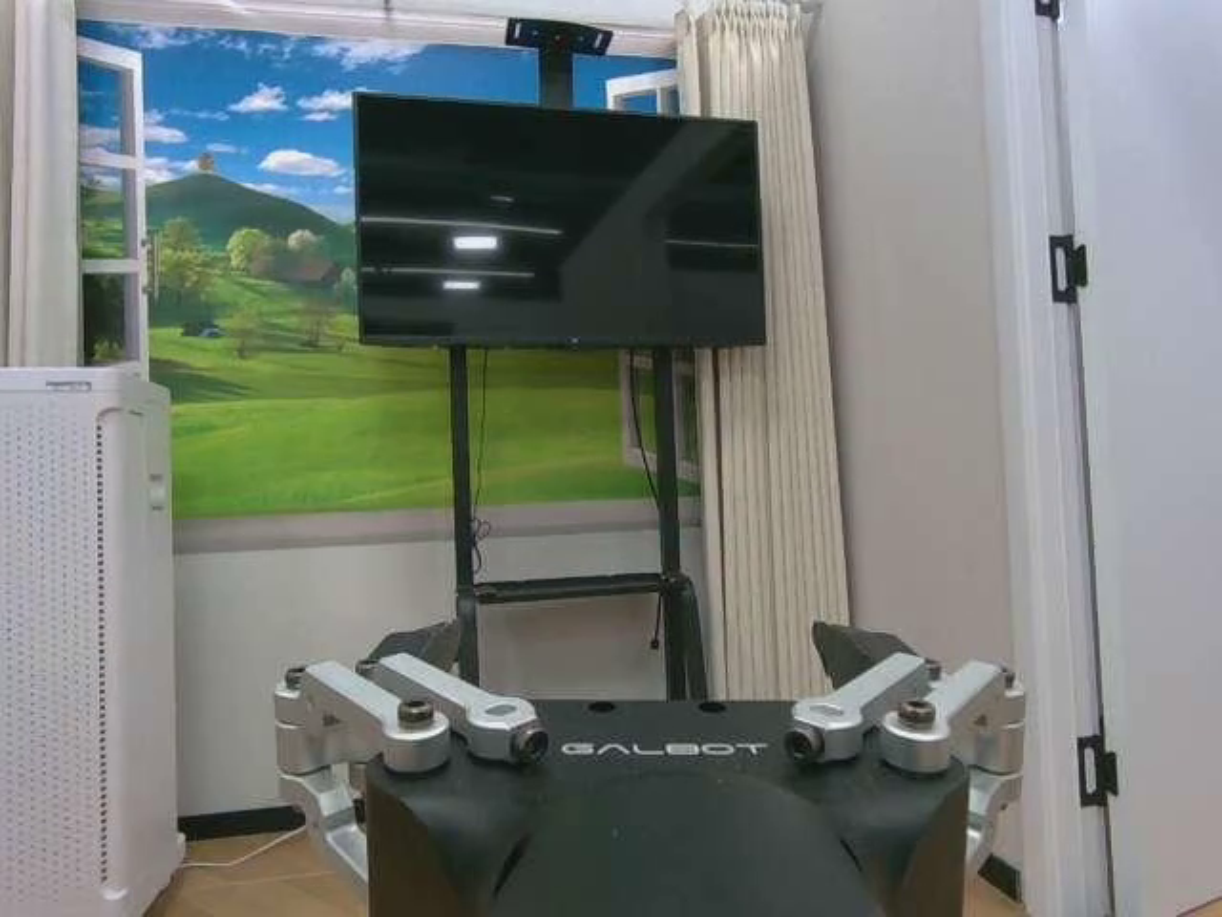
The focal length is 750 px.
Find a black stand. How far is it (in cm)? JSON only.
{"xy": [566, 591], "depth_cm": 167.3}
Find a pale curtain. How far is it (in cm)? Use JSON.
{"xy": [766, 383], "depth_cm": 192.4}
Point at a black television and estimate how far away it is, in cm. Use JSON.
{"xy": [558, 222], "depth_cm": 172.0}
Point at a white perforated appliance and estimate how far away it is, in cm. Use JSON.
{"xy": [75, 633], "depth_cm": 127.8}
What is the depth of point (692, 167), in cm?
179.2
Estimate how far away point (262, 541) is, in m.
1.82
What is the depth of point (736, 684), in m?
1.88
